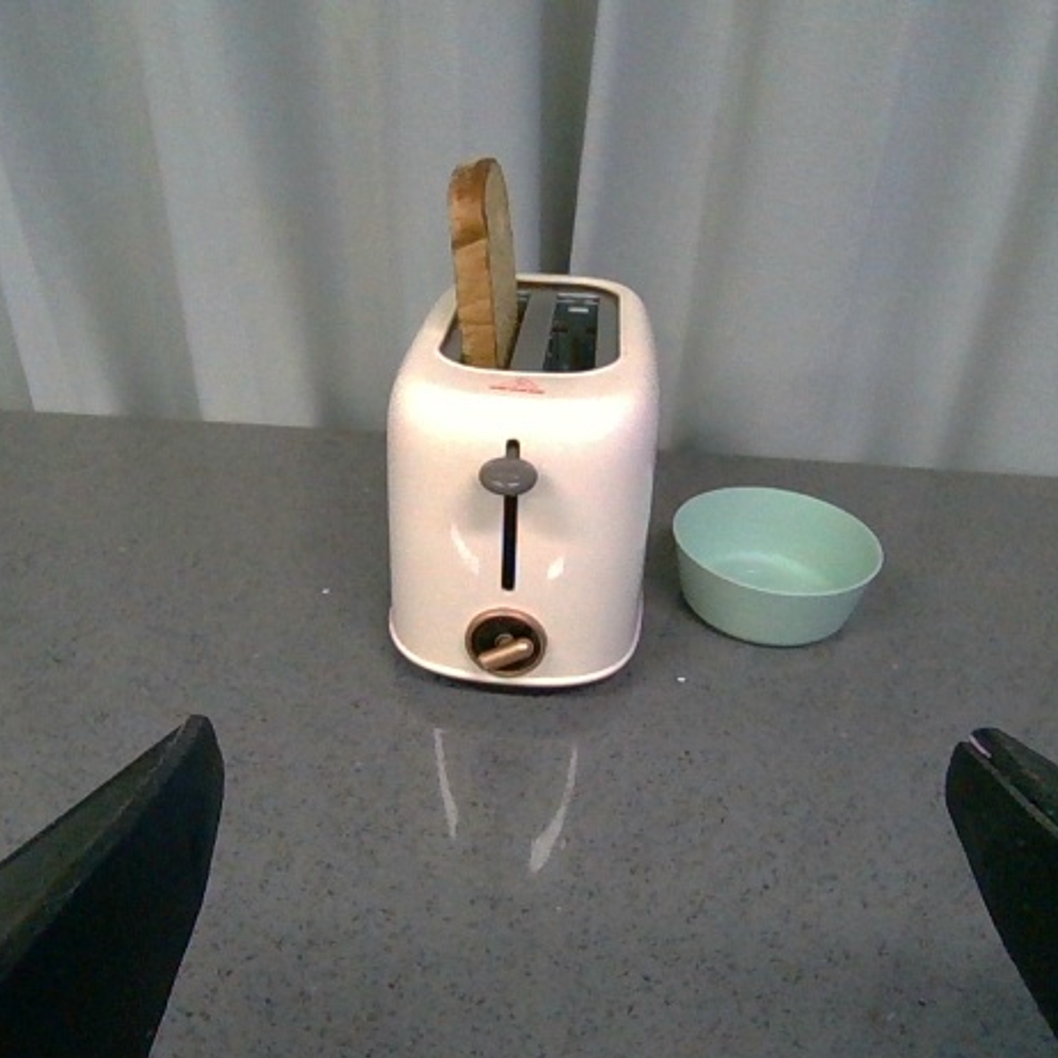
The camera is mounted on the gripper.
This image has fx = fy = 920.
The mint-green bowl near (779,562) lies at a distance from the cream two-slot toaster near (520,463) of about 26.7 centimetres.
The mint-green bowl near (779,562) is approximately 11.4 centimetres in width.
Edge to edge, the cream two-slot toaster near (520,463) spans 12.0 centimetres.
The depth of the cream two-slot toaster near (520,463) is 38.4 centimetres.
